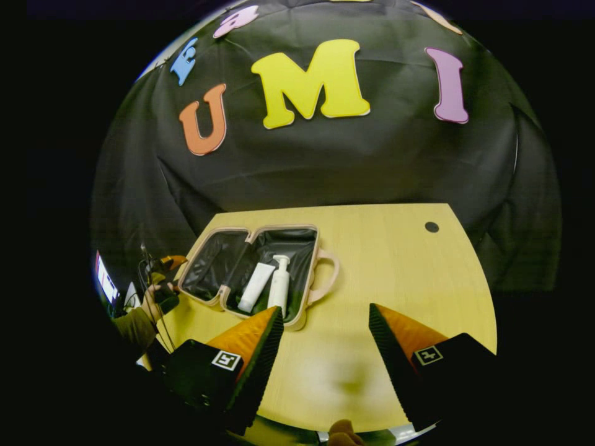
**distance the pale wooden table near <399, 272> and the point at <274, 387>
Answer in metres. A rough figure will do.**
Roughly 0.46 m.

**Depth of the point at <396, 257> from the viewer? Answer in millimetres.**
Roughly 514 mm.

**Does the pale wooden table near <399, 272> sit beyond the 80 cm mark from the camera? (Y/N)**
N.

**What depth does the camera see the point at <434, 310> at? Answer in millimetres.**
Roughly 353 mm.

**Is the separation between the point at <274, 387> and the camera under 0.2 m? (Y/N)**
N.

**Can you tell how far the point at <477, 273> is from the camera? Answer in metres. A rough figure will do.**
Roughly 0.38 m.

